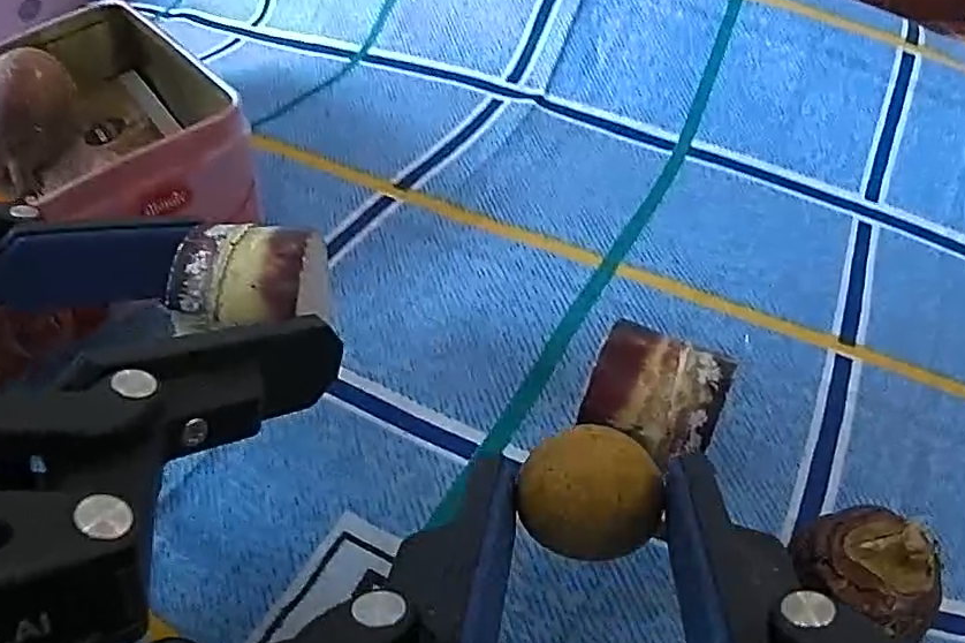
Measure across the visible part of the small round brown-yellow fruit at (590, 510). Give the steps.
Real size ≈ 2.4 cm
Edge pixels: (590, 425), (590, 561)
Size in the image = 561 − 425 = 136 px
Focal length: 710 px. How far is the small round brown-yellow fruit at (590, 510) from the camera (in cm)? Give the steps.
Distance = focal length × real size ÷ size in the image = 710 × 2.4 ÷ 136 = 12.5 cm
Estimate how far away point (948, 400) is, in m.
0.193
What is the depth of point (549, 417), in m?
0.175
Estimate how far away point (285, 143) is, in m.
0.252
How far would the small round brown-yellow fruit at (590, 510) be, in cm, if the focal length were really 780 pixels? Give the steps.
Distance = focal length × real size ÷ size in the image = 780 × 2.4 ÷ 136 = 13.8 cm
